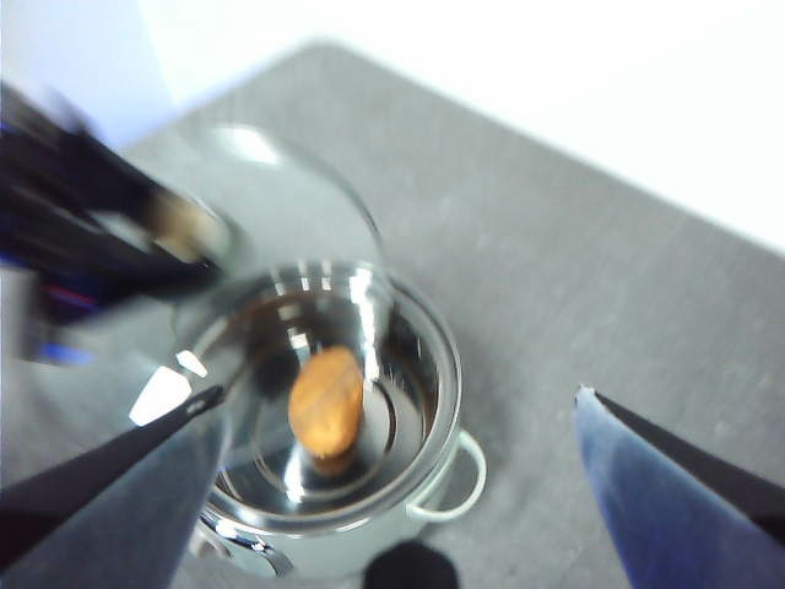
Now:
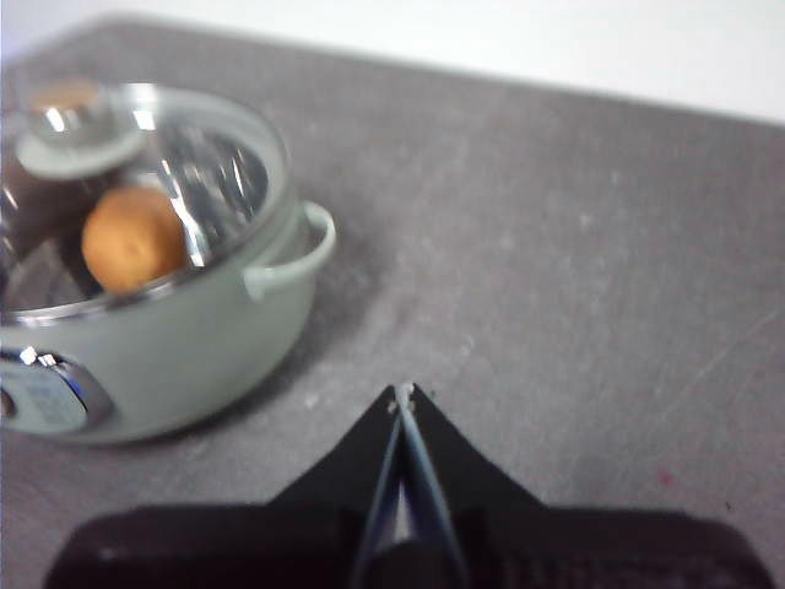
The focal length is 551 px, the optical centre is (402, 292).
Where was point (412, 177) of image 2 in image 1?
[563, 327]
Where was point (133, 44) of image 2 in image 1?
[334, 88]
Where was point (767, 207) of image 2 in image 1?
out of view
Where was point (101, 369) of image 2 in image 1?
[295, 559]
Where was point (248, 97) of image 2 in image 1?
[428, 184]
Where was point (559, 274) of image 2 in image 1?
hidden
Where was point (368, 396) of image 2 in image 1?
[481, 579]
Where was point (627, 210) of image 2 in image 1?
[767, 428]
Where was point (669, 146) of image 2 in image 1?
out of view
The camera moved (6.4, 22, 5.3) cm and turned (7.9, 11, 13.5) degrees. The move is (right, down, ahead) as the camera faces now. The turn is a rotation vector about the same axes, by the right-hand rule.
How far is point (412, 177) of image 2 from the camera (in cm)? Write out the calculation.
Same point in image 1: (563, 327)
Lens distortion: small
With the camera's turn undone = (563, 327) rotated by (-7.9, -11, -13.5) degrees = (468, 375)
Shift in y = 375 - 177 = 198 px
Pixels from centre = 375 - 292 = 83 px
Depth = (focal length * move down - pixels from centre * move ahead) / shift = (551 * 22 - 83 * 5.3) / 198 = (12122 - 439.9) / 198 = 11682.1 / 198 = 59.0 cm
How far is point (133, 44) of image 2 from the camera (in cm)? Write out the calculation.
Same point in image 1: (334, 88)
Lens distortion: small
With the camera's turn undone = (334, 88) rotated by (-7.9, -11, -13.5) degrees = (190, 196)
Shift in y = 196 - 44 = 152 px
Pixels from centre = 196 - 292 = -96 px
Depth = (focal length * move down - pixels from centre * move ahead) / shift = (551 * 22 - (-96) * 5.3) / 152 = (12122 - (-508.8)) / 152 = 12630.8 / 152 = 83.1 cm
